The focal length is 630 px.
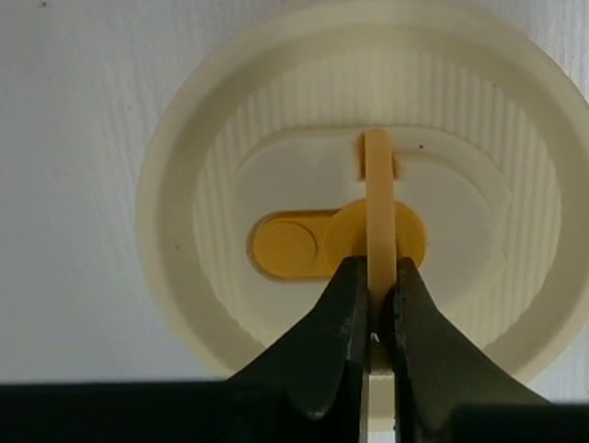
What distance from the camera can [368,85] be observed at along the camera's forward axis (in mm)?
138

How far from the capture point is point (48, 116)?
227 millimetres

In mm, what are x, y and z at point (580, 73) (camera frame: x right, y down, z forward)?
(98, -51, 203)

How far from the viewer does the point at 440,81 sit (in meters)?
0.136

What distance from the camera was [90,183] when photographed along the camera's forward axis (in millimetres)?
236

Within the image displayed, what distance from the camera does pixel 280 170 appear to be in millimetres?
144

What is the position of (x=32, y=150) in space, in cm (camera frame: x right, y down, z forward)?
(-9.1, -2.5, 23.2)

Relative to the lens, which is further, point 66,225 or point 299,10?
point 66,225

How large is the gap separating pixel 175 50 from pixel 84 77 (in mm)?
33

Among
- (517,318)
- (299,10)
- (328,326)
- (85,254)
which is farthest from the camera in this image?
(85,254)

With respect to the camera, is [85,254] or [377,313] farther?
[85,254]

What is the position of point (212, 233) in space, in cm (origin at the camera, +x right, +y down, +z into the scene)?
(-1.9, 0.3, 15.5)

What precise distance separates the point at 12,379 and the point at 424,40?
226 millimetres

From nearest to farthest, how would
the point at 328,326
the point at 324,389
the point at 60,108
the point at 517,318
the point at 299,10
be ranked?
the point at 324,389, the point at 328,326, the point at 299,10, the point at 517,318, the point at 60,108

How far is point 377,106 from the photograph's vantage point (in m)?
0.139

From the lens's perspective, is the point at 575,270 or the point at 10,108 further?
the point at 10,108

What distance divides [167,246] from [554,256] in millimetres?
94

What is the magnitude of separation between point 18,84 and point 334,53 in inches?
5.28

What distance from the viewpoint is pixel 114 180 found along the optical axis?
234 millimetres

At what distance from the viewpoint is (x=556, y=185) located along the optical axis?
141mm

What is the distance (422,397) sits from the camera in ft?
0.230

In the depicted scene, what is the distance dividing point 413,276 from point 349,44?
0.172 feet

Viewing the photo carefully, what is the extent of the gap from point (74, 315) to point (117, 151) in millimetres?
72
